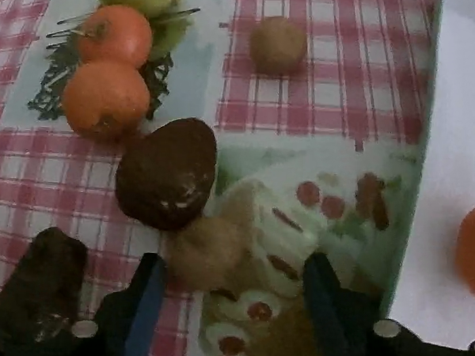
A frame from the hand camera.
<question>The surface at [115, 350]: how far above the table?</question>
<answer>Approx. 5.4 centimeters</answer>
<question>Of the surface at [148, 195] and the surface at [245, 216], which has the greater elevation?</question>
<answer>The surface at [148, 195]</answer>
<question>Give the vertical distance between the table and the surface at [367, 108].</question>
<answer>Approx. 0.0 centimeters</answer>
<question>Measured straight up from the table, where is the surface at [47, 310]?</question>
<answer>Approx. 2.8 centimeters</answer>
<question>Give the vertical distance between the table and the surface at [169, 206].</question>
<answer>Approx. 2.3 centimeters</answer>
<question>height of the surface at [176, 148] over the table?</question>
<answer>Approx. 2.4 centimeters</answer>
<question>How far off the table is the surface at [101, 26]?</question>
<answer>Approx. 3.0 centimeters</answer>
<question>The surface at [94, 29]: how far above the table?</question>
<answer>Approx. 3.0 centimeters</answer>
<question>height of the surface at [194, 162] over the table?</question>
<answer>Approx. 2.3 centimeters</answer>
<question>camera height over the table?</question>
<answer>Approx. 13.4 centimeters</answer>
